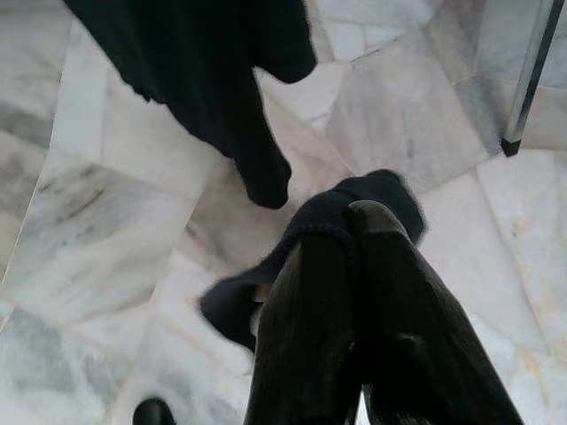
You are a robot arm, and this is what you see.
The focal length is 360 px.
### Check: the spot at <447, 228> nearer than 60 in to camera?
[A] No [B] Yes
B

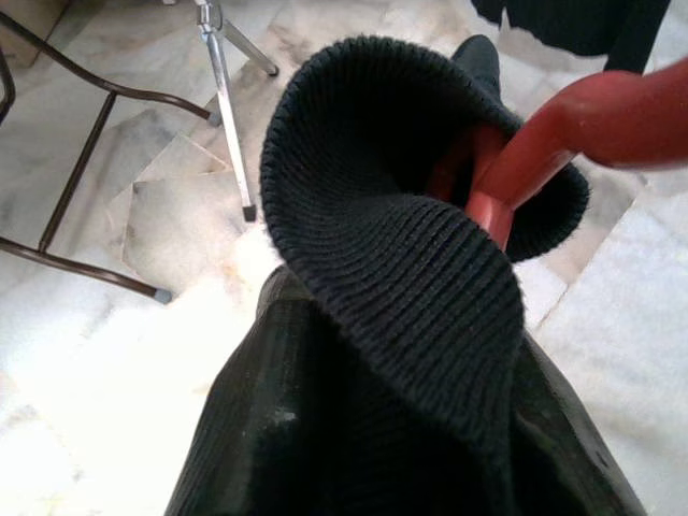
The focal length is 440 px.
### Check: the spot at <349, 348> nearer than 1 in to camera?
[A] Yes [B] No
B

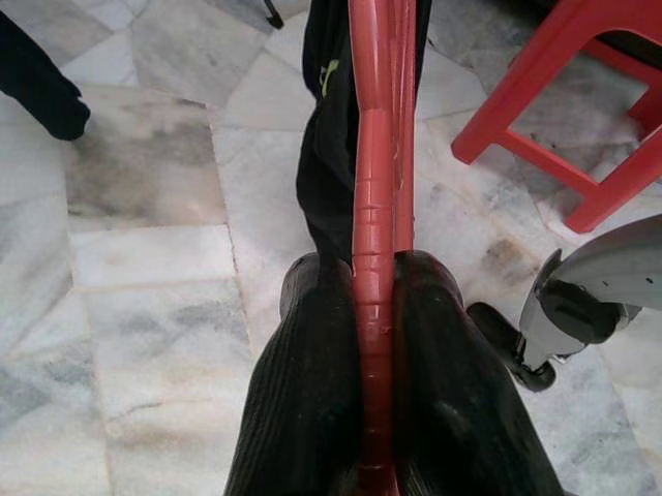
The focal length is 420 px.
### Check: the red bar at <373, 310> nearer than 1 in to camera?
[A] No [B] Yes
A

